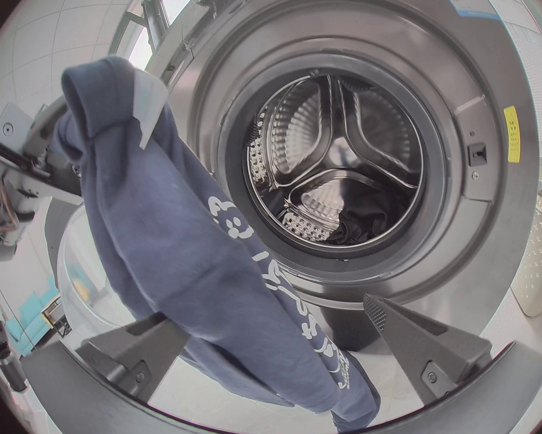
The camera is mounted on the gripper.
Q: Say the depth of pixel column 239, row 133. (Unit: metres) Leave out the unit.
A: 0.243
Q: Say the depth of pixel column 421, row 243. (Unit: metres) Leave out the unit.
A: 0.150
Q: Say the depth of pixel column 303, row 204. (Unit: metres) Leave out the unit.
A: 0.562
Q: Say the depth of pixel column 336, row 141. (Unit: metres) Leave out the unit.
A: 0.394
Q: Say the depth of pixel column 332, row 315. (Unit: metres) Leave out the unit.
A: 0.297
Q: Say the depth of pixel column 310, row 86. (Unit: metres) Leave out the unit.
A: 0.375
